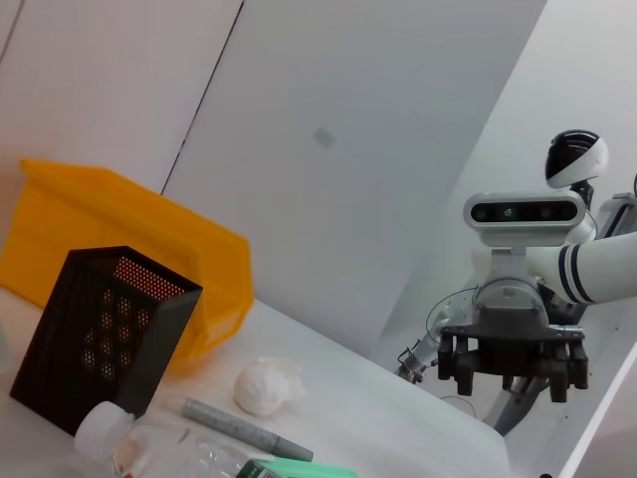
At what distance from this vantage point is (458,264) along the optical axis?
8.212 feet

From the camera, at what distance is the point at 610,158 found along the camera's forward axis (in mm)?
2401

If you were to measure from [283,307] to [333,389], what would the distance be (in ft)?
0.866

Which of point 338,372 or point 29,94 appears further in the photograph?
point 338,372

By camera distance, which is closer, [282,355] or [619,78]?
[282,355]

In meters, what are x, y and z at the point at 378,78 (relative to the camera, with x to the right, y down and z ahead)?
(0.095, -0.235, 0.872)

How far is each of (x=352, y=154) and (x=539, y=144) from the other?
1.789m

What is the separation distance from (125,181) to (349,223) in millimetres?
359

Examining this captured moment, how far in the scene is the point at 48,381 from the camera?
40.3 cm

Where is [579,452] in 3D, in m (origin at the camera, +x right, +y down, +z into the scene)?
(0.860, 0.680, 1.970)

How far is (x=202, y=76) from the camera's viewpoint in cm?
88.5

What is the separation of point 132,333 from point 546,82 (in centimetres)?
237.6

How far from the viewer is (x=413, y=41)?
33.76 inches

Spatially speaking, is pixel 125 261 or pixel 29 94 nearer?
pixel 125 261

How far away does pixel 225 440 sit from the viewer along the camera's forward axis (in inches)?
18.94

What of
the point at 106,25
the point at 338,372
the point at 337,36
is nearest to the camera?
the point at 106,25

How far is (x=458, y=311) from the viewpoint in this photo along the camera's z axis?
1986mm

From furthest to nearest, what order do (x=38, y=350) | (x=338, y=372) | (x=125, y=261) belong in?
(x=338, y=372) > (x=125, y=261) > (x=38, y=350)

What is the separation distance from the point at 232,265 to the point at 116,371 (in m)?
0.256

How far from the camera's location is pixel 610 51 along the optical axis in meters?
2.352

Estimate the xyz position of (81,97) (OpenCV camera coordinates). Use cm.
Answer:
(-24.8, -15.5, 65.6)

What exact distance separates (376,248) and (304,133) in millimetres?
202

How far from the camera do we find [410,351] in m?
2.164
